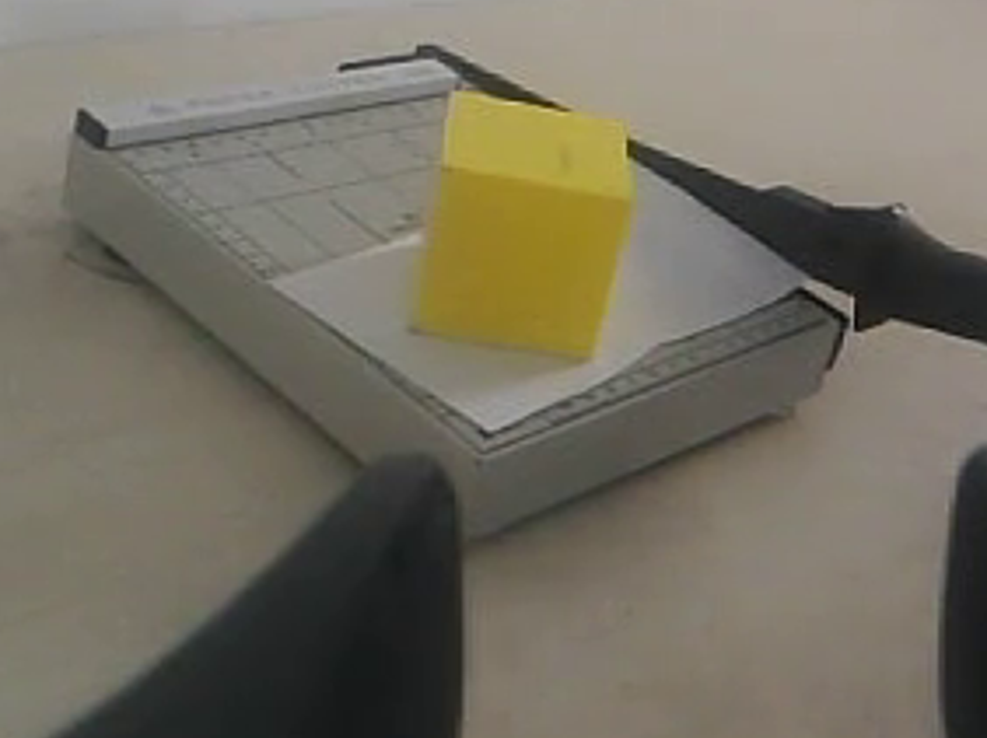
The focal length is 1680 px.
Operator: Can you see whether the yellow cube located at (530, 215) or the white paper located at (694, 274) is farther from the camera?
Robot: The white paper.
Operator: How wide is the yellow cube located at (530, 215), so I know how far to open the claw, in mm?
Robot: ~61 mm.
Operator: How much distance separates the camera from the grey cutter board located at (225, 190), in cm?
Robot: ~58.8 cm.
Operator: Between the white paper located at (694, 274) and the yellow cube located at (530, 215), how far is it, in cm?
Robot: ~11.1 cm.
